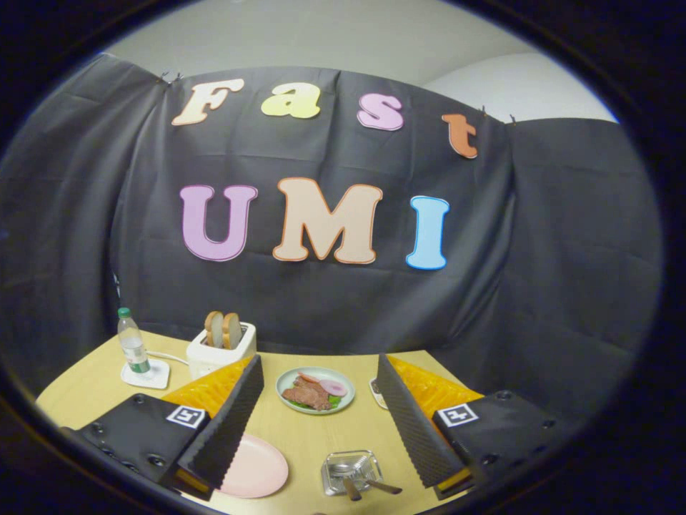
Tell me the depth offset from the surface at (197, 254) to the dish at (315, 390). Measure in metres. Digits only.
-0.230
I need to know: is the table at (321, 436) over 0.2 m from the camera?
Yes
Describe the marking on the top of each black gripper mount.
Each has a square black-and-white fiducial-style marker on it.
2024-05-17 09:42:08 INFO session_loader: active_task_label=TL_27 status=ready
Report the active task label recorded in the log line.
TL_27
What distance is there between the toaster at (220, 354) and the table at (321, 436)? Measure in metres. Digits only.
0.285
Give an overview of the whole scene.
A two-fingered gripper reaches over a light wooden table set with food, dishes, a bottle and a toaster holding bread. Behind the table hangs a black curtain decorated with large colourful letters.
